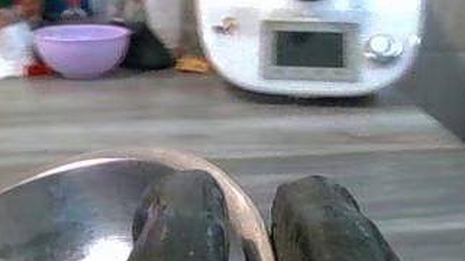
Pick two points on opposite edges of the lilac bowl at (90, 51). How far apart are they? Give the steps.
True size ~ 12.8 cm
Edge pixels: (35, 51), (126, 51)
Apparent size = 126 - 35 = 91 px
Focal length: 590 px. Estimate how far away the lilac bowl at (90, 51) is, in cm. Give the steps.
Depth = focal length * true size / apparent size = 590 * 12.8 / 91 = 83.0 cm
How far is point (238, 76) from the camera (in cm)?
72.6
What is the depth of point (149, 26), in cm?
90.9
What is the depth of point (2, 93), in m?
0.76
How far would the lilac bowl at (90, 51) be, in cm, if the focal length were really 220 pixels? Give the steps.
Depth = focal length * true size / apparent size = 220 * 12.8 / 91 = 30.9 cm
